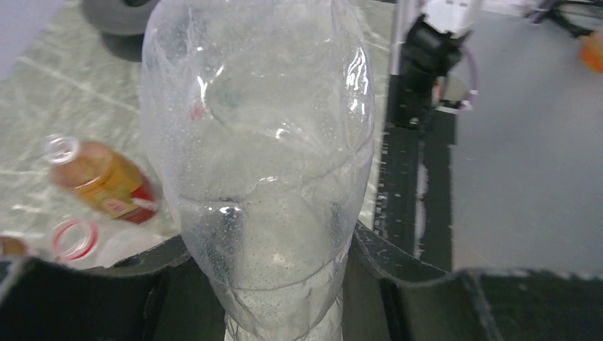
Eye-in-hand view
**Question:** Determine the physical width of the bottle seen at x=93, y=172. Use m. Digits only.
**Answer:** 0.068

